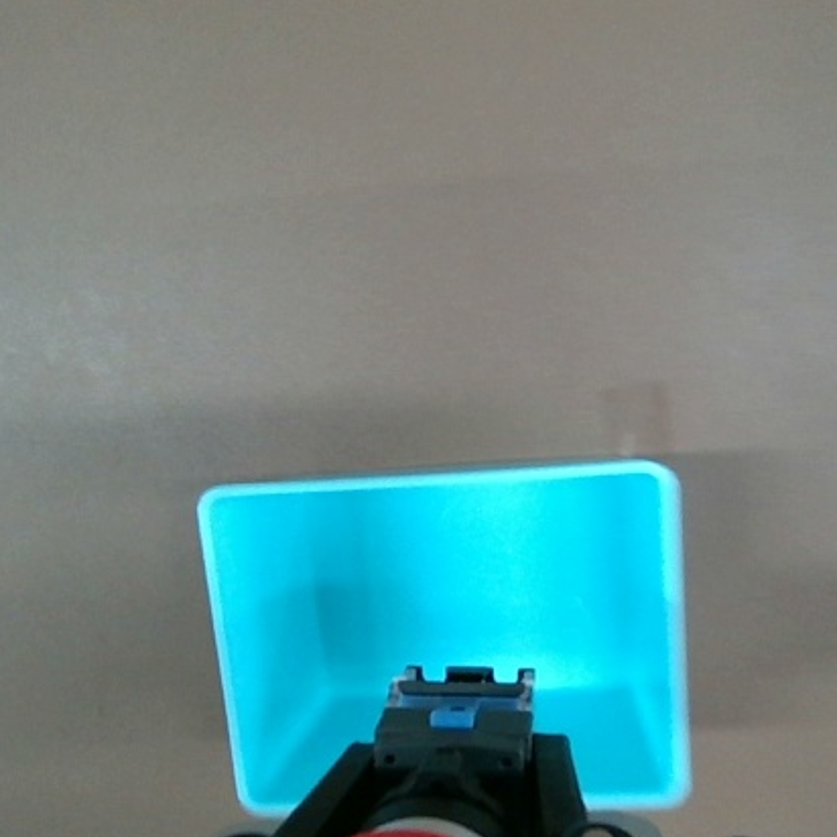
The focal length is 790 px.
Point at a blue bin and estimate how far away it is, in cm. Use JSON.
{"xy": [545, 567], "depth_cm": 30.8}
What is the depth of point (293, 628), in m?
0.294
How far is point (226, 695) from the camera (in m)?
0.251
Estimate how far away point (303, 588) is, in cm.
30.6
